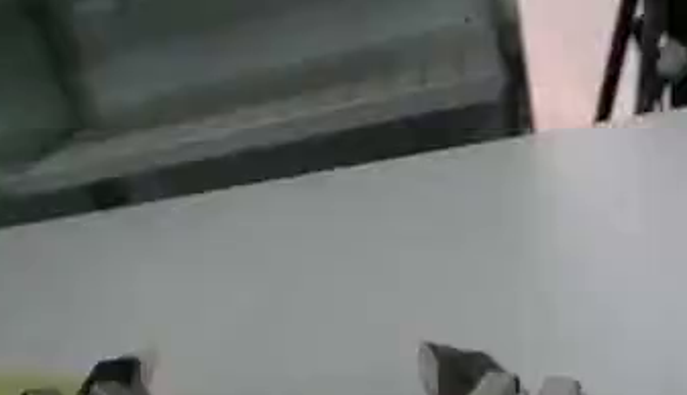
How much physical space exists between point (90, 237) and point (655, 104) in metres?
0.82

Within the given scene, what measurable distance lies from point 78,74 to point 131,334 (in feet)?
4.00

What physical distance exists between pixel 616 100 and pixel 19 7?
1195 millimetres

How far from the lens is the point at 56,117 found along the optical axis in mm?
1409

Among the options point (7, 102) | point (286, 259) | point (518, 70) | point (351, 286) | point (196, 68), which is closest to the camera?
point (351, 286)

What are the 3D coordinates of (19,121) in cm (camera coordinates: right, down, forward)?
(-65.0, -15.4, 129.8)

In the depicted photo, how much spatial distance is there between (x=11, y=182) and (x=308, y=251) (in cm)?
96.9

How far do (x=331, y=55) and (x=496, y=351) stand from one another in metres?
1.12

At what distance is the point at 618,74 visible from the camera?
4.093ft

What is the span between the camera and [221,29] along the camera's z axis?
1399 millimetres

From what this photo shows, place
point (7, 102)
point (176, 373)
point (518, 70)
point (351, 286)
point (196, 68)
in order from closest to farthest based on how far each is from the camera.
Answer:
point (176, 373) → point (351, 286) → point (518, 70) → point (7, 102) → point (196, 68)

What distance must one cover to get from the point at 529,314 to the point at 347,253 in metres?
0.14

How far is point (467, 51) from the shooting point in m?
1.13

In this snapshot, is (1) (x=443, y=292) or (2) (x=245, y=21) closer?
(1) (x=443, y=292)

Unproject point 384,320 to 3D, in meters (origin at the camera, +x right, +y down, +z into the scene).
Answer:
(0.021, 0.066, 0.366)

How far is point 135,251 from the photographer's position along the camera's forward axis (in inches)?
21.37

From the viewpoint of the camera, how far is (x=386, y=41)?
1.35 m

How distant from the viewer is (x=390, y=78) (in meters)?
1.11

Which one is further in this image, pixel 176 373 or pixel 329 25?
pixel 329 25

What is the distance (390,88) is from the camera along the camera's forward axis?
106.6cm

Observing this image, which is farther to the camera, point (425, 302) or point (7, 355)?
point (7, 355)

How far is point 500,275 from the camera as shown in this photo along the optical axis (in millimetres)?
381

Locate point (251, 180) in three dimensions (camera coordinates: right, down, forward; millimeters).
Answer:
(-204, -37, 1473)
